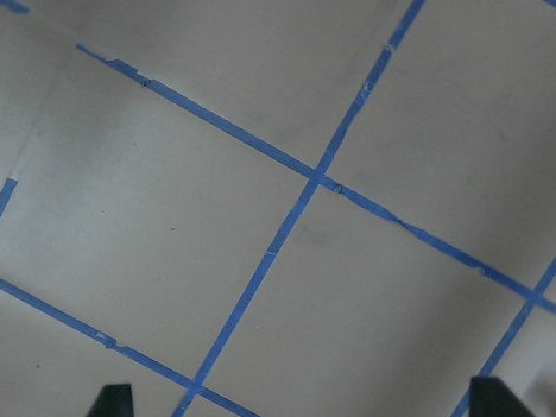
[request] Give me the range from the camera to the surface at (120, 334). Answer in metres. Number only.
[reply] 0.542
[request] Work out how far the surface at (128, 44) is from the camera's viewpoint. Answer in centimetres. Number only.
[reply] 49.3
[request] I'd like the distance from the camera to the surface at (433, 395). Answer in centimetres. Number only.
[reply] 55.2
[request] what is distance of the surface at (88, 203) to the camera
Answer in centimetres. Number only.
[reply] 51.9
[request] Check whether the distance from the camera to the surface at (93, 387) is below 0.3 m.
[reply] no
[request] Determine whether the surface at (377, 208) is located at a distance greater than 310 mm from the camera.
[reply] yes
